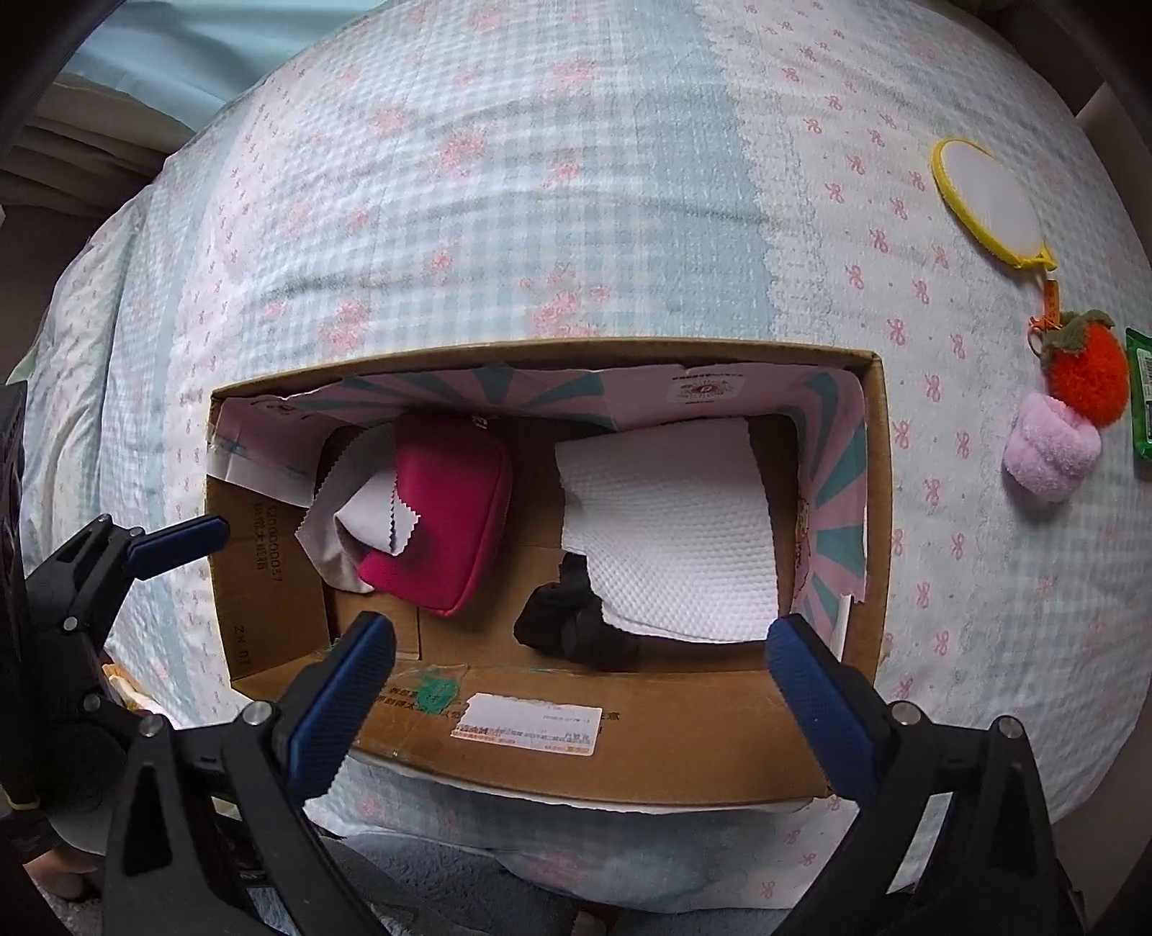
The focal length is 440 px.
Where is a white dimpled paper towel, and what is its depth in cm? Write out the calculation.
Pixel: (666, 508)
Endpoints: (565, 549), (770, 525)
Size in pixels = √((770 - 565)² + (549 - 525)²) = 206 px
Physical size ≈ 10.1 cm
Distance = focal length × physical size / size in pixels = 440 × 10.1 / 206 = 21.6 cm
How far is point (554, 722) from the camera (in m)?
0.182
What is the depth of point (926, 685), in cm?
19.1
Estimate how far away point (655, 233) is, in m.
0.221
